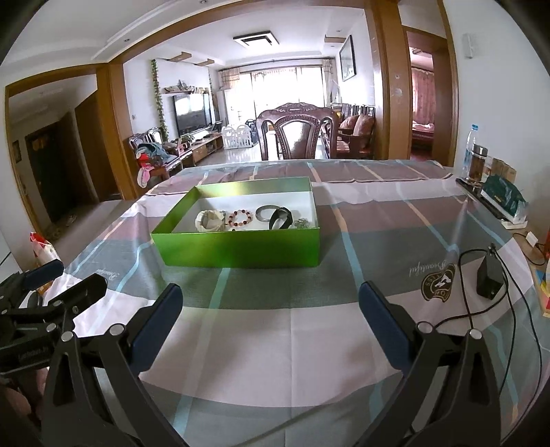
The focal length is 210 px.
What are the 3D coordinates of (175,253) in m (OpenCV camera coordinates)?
(-0.166, 0.051, 0.333)

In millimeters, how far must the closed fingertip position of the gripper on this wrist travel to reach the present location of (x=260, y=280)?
191

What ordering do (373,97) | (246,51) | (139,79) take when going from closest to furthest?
(373,97) → (139,79) → (246,51)

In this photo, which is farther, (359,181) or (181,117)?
(181,117)

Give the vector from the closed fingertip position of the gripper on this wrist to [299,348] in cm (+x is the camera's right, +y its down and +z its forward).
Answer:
(3.0, 10.7, 8.4)

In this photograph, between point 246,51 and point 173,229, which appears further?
point 246,51

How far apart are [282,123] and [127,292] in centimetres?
105.2

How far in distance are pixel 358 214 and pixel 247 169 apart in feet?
1.547

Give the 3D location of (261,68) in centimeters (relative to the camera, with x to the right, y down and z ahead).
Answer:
(-30.3, -435.8, 477.4)

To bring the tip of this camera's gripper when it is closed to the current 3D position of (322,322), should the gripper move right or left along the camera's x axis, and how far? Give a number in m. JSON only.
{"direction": "right", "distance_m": 0.062}

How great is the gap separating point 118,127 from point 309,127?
2.988 meters

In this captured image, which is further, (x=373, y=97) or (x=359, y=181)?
(x=373, y=97)

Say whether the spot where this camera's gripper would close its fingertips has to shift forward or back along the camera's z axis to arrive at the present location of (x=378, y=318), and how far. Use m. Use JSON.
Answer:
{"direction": "back", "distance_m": 0.044}

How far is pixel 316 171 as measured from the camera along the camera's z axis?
0.687 meters

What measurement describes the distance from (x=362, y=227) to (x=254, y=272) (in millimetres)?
230

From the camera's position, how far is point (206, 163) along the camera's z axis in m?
4.030

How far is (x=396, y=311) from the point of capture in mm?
77

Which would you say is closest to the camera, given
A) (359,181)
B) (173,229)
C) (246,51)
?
(173,229)

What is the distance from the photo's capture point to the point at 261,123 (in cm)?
107.4

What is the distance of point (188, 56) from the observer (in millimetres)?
3150

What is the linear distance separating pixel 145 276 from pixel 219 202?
0.248 metres

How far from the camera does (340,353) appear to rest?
199mm

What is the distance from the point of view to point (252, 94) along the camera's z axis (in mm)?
5196

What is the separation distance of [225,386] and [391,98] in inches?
96.91

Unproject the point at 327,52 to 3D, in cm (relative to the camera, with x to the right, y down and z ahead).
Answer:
(141.5, -439.5, 396.4)

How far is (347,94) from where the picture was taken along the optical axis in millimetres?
3806

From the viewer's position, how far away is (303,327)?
0.780 feet
